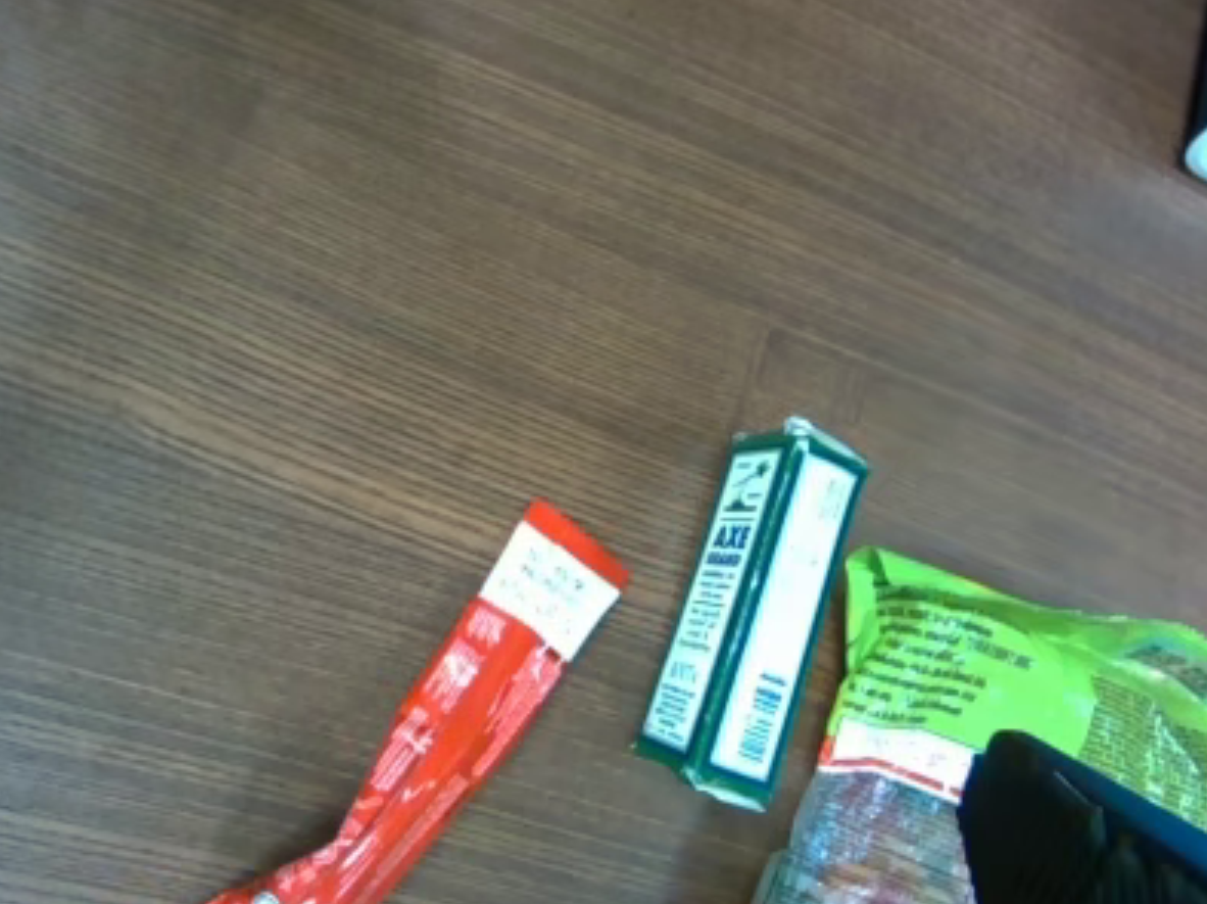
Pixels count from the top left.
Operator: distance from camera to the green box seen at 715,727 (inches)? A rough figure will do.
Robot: 10 inches
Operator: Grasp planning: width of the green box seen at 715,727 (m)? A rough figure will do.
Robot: 0.03 meters
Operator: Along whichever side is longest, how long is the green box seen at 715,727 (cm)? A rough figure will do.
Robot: 10 centimeters
